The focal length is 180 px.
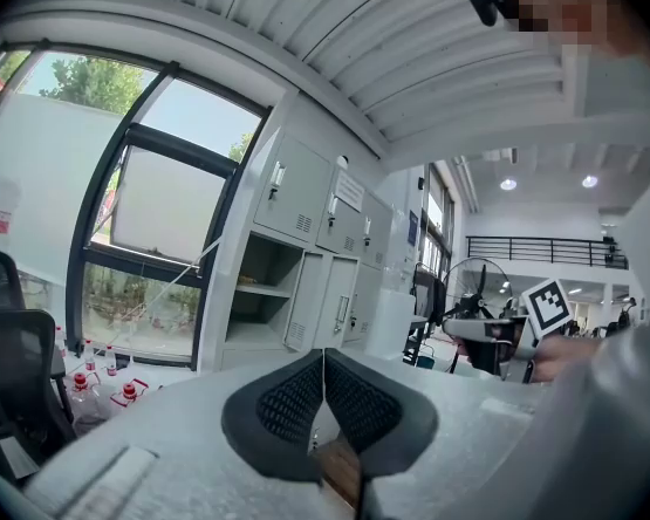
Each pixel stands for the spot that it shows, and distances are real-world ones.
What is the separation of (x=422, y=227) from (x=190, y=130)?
150.19 inches

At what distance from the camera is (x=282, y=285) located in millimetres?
870

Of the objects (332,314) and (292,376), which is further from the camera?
(332,314)

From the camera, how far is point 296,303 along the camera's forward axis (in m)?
0.74

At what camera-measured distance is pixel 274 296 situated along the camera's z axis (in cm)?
90.3

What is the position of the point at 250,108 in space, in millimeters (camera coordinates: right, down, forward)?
(-650, -1314, 1189)

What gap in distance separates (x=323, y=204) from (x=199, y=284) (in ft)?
3.17

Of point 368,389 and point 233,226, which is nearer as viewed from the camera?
point 368,389

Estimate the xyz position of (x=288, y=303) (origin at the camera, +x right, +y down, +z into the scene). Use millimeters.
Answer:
(-166, 201, 786)

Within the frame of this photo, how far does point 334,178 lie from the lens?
32.86 inches

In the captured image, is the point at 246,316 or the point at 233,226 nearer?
the point at 233,226

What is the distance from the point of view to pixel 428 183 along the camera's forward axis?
11.500 ft

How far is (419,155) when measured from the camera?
150.9cm

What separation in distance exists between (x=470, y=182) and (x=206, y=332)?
6852 mm

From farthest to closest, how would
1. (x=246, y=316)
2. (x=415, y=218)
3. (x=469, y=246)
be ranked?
(x=469, y=246) > (x=415, y=218) > (x=246, y=316)

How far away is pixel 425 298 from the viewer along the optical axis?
2.40 metres

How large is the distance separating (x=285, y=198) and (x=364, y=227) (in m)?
0.51

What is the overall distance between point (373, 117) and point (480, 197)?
238.41 inches

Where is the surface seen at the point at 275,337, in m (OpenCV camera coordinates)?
(-0.224, 0.354, 0.749)

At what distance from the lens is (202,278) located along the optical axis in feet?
3.45

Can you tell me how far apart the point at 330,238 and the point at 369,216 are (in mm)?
341

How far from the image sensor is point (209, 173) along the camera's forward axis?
1104 millimetres

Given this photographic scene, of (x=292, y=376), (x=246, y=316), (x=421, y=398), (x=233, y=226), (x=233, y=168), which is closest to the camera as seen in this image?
(x=421, y=398)
